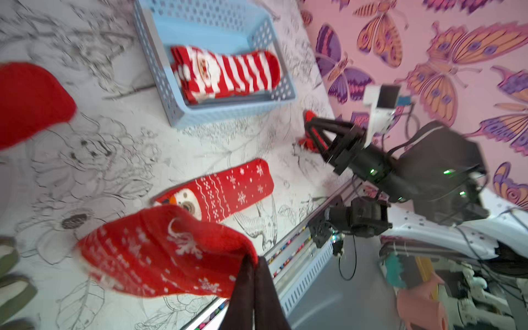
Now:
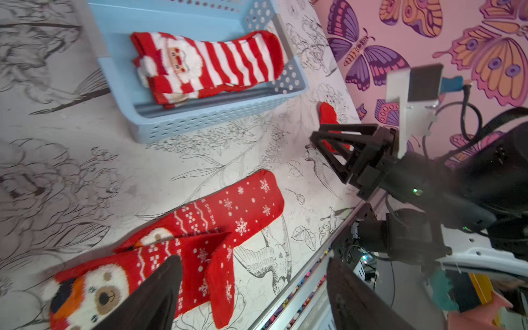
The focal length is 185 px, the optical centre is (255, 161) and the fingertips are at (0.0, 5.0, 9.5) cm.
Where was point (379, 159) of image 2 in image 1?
[352, 146]
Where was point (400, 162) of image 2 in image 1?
[365, 150]
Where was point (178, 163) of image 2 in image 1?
[198, 145]
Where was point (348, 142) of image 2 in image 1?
[332, 131]
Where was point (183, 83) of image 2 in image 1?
[206, 86]
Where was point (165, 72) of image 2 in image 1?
[194, 76]
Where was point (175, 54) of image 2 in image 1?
[202, 64]
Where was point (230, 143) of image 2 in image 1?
[235, 135]
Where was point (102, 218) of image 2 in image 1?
[147, 178]
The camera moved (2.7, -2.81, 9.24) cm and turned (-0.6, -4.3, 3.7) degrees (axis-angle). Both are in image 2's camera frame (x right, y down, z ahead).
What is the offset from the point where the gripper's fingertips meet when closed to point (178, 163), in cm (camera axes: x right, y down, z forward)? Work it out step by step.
In image 1: (198, 145)
Lens distortion: small
Corrected for the turn = (198, 145) rotated by (0.6, 4.3, -3.7) degrees = (212, 147)
Disparity in x = 212 - 178 = 34 px
Pixels from centre = 212 - 255 = -43 px
Depth = (focal length * move right - pixels from centre * move ahead) / disparity = (185 * 2.7 - (-43) * 9.24) / 34 = (499.5 - (-397.32)) / 34 = 896.82 / 34 = 26.4 cm
Right of the camera = (x - centre x) * depth / focal length = (178 - 255) * 26.4 / 185 = -11.0 cm
Down from the camera = (y - centre y) * depth / focal length = (163 - 161) * 26.4 / 185 = 0.3 cm
From the fingertips = (right, down, depth) - fingertips = (-11.0, 0.3, 26.4) - (0.0, 5.0, 9.5) = (-11.0, -4.7, 16.9) cm
Would the fingertips close on that exact spot? no
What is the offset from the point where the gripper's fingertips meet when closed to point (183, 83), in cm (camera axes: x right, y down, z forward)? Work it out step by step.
In image 1: (206, 86)
Lens distortion: small
Corrected for the turn = (206, 86) rotated by (0.6, 4.3, -3.7) degrees = (216, 88)
Disparity in x = 216 - 183 = 33 px
Pixels from centre = 216 - 255 = -39 px
Depth = (focal length * move right - pixels from centre * move ahead) / disparity = (185 * 2.7 - (-39) * 9.24) / 33 = (499.5 - (-360.36)) / 33 = 859.86 / 33 = 26.1 cm
Right of the camera ~ -10.0 cm
Down from the camera ~ -10.3 cm
From the fingertips = (right, down, depth) - fingertips = (-10.0, -10.3, 26.1) - (0.0, 5.0, 9.5) = (-10.0, -15.3, 16.6) cm
Would the fingertips close on that exact spot? no
